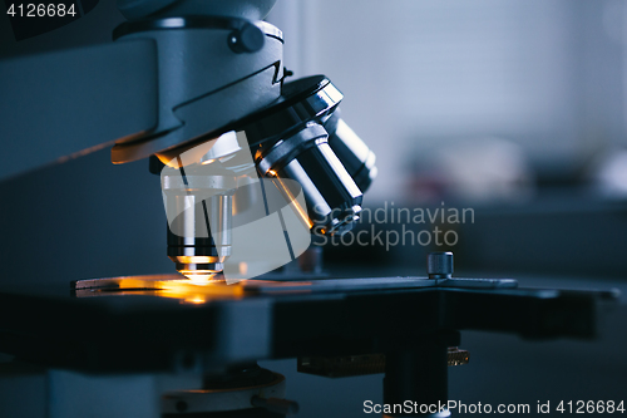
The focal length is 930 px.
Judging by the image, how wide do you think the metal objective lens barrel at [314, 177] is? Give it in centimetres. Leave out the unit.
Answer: 2.1
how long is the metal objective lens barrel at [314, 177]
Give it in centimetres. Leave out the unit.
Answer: 3.9
